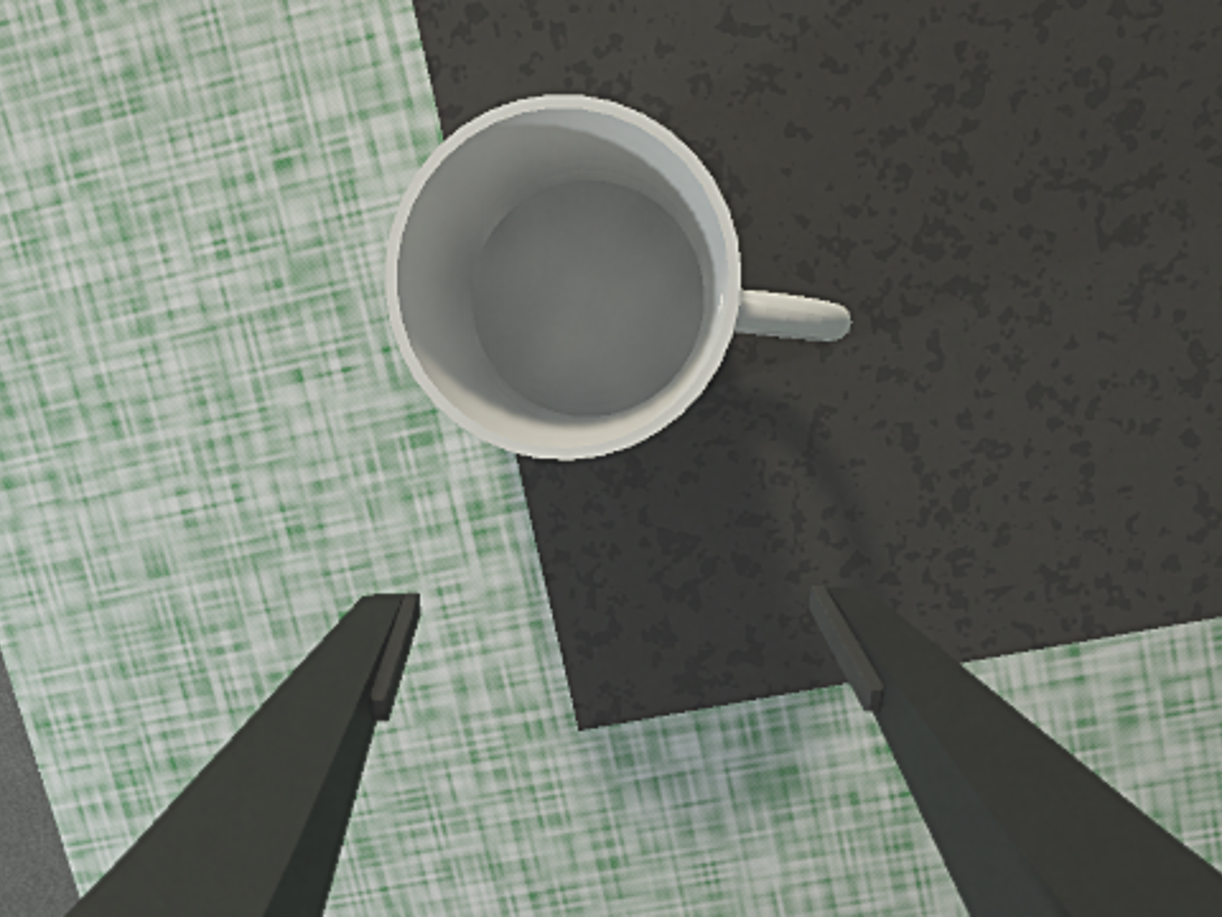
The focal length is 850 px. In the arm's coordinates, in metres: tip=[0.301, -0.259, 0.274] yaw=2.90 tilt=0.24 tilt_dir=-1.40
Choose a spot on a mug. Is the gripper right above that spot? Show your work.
Mug: at (571, 278)
Going straight down, the gripper lands at: (634, 451)
Error right in the image ≈ -0.022 m
Error up in the image ≈ 0.064 m
Image right, in the arm's axes = (cos(yaw), sin(yaw)) = (cos(2.90), sin(2.90)) = (-0.971, 0.239)
Image up, in the arm's axes = (-sin(yaw), cos(yaw)) = (-0.239, -0.971)
Move = error right * image right + error up * image up = -0.022 * (-0.971, 0.239) + 0.064 * (-0.239, -0.971) = (0.006, -0.067) m
Goal = tip + move = (0.301, -0.259) + (0.006, -0.067) = (0.307, -0.326) m
Length of the move = sqrt(0.006^2 + (-0.067)^2) = 0.067 m
Lined up (within 0.02 m)? 0.067 >= 0.02, so no
